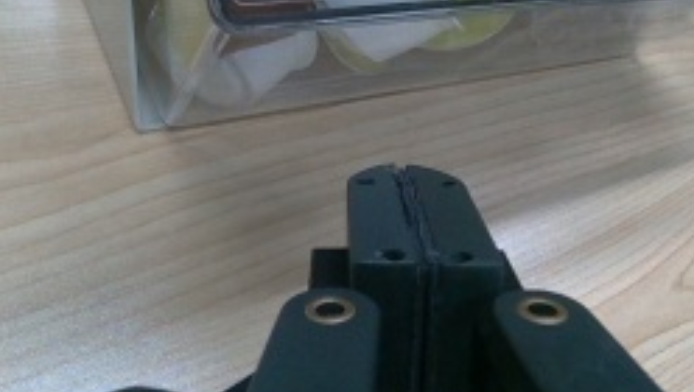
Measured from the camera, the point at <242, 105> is 20.2 cm away.
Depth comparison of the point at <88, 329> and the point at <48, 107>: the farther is the point at <48, 107>.
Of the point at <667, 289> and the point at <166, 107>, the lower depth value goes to the point at <166, 107>.
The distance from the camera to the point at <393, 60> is 20.8 cm.
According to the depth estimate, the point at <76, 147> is 19.5 cm from the camera.
